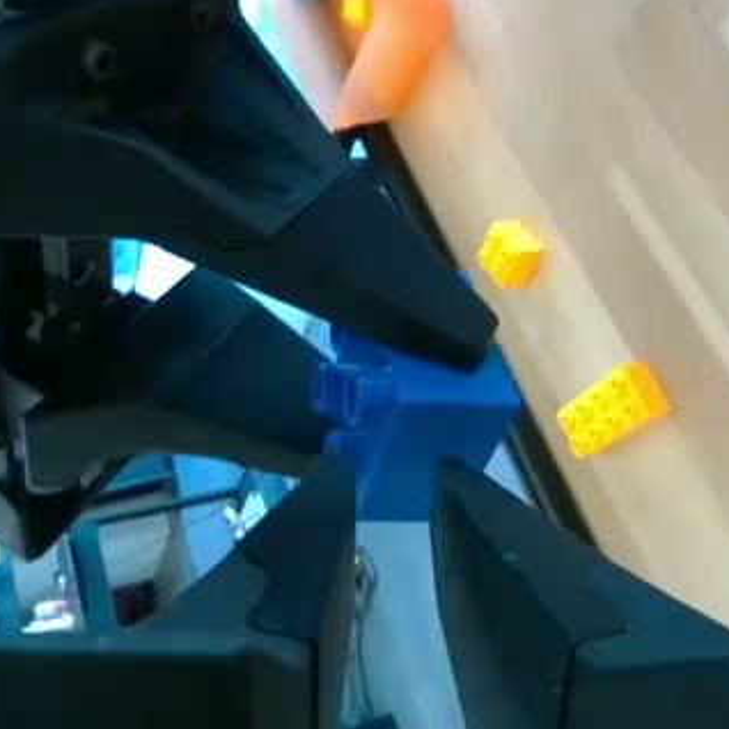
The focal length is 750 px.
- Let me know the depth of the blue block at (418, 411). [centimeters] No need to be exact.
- 12 centimeters
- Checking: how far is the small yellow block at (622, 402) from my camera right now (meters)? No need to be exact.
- 0.42 meters
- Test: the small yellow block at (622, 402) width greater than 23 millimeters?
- Yes
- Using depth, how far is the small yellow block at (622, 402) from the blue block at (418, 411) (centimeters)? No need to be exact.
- 34 centimeters
